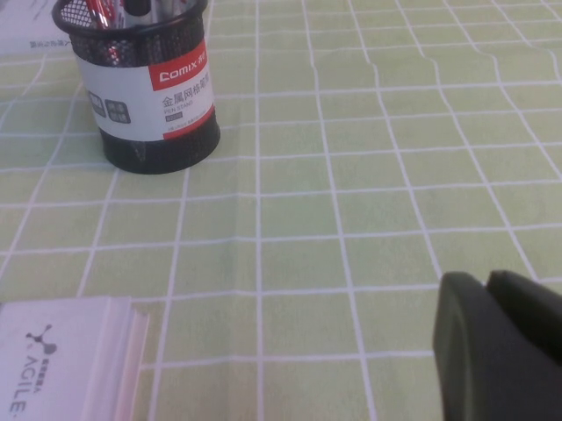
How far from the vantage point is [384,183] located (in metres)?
0.336

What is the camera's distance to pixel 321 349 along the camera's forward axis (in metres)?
0.249

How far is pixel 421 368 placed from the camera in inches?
9.43

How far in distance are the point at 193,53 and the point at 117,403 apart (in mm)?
199

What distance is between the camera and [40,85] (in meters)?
0.445

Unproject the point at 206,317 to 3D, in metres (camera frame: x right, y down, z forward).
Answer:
(-0.034, 0.051, 0.266)

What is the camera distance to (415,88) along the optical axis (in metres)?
0.419

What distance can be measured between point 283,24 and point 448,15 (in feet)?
0.525

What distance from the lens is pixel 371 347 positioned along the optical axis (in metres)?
0.248

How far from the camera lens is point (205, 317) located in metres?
0.266

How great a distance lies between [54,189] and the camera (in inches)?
13.58

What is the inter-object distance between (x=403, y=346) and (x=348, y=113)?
0.203 meters

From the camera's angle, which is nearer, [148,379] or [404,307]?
[148,379]

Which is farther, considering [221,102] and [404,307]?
[221,102]

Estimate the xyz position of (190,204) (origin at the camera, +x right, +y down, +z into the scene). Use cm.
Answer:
(-5.2, -0.7, 32.9)

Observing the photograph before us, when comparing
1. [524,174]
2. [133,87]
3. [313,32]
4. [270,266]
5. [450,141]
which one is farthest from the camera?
[313,32]

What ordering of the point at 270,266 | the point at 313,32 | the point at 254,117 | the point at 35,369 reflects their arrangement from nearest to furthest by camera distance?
the point at 35,369 → the point at 270,266 → the point at 254,117 → the point at 313,32

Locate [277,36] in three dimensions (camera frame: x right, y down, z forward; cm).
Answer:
(0.3, -16.9, 49.8)

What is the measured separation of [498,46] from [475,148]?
0.530ft

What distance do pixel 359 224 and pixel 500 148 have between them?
12.2cm

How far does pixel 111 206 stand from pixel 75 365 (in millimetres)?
121

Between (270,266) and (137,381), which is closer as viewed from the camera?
(137,381)

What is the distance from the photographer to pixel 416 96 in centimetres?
41.1
